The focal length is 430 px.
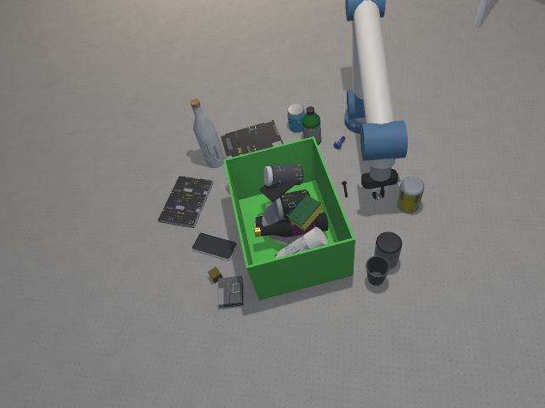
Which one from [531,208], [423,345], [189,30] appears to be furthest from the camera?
[189,30]

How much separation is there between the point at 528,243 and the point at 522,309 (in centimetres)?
22.0

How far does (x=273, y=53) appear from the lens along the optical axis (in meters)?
2.019

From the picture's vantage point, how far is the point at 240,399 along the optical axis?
3.807 ft

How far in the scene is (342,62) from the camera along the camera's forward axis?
1.919m

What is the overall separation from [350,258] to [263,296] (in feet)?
0.947

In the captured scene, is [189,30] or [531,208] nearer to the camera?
[531,208]

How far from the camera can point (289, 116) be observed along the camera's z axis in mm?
1648

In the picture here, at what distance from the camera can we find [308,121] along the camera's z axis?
5.100 feet

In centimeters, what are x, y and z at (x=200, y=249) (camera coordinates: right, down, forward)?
(-24.2, 15.1, 144.1)

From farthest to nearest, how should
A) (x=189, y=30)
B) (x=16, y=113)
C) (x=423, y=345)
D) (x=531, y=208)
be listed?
1. (x=189, y=30)
2. (x=16, y=113)
3. (x=531, y=208)
4. (x=423, y=345)

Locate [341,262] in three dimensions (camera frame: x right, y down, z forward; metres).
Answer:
(0.198, 0.169, 1.236)

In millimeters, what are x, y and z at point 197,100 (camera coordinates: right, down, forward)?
(-248, -344, 1430)

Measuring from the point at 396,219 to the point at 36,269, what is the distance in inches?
48.79

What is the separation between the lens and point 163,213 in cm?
153.8

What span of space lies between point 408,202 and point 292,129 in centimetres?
56.1

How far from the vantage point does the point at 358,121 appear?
1.646 meters

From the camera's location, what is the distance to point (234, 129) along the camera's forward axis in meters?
1.758

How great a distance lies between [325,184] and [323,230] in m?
0.144

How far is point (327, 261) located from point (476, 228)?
0.523 meters

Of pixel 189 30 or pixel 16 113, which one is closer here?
pixel 16 113

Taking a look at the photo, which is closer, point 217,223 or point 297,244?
point 297,244

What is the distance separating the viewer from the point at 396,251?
123.4 cm
